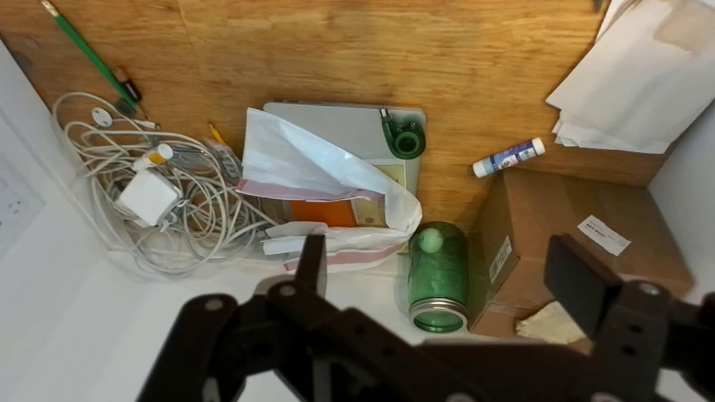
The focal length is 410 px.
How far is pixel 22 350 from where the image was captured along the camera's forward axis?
0.61 m

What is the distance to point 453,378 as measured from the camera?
0.07 meters

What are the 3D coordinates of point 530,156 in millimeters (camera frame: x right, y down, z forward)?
(229, -64, 548)

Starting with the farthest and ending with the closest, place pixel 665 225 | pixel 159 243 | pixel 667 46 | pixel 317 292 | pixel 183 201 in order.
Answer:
pixel 159 243
pixel 183 201
pixel 665 225
pixel 667 46
pixel 317 292

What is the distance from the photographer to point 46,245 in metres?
0.65

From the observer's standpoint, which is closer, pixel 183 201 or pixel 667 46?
pixel 667 46

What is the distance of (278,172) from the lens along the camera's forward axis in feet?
2.02

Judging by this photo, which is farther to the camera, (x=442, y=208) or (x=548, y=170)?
(x=442, y=208)

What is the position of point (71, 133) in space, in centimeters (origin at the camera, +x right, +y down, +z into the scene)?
(-46.2, -11.4, 65.7)

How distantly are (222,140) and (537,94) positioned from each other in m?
0.43

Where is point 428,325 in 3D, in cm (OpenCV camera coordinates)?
(11.3, 20.0, 67.3)

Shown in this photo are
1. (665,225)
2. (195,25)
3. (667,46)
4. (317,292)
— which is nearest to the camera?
(317,292)

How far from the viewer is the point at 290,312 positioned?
0.10 m

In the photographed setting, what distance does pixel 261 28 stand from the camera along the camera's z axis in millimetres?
487

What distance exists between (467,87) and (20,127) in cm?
62.7

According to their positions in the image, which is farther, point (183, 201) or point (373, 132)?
point (183, 201)

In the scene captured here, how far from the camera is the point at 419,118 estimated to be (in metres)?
0.53

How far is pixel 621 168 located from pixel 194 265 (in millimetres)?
668

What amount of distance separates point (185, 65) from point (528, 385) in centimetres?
56.8

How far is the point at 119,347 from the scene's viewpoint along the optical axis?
68.0 cm

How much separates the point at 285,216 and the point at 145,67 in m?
0.29

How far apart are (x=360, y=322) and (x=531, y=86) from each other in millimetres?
486

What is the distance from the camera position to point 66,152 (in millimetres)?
671
